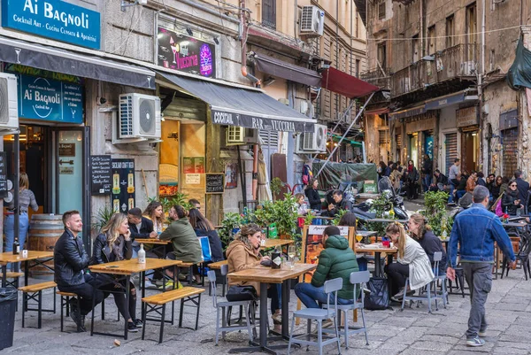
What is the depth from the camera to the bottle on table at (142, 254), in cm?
878.1
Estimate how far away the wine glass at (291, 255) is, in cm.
1297.3
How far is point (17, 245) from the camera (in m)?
9.60
